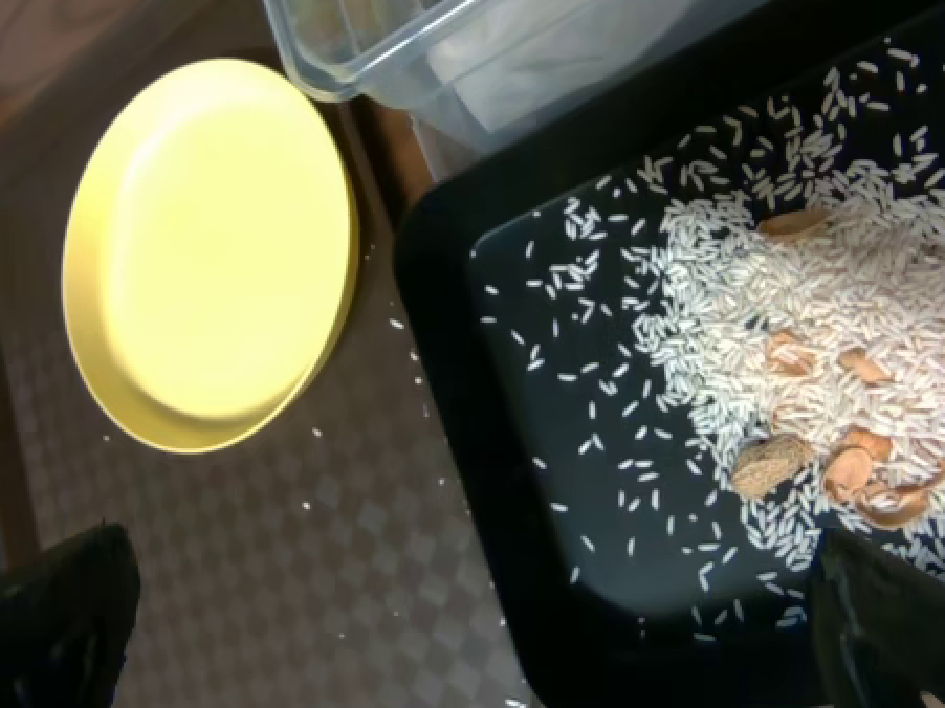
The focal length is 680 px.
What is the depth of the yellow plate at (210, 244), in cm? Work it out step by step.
Actual size: about 18.1 cm
Edge pixels: (209, 61), (209, 449)
Size in the image = 449 - 61 = 388 px
Depth = focal length * actual size / size in the image = 680 * 18.1 / 388 = 31.7 cm
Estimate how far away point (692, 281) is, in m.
0.232
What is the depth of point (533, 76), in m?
0.234
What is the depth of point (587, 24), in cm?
21.5
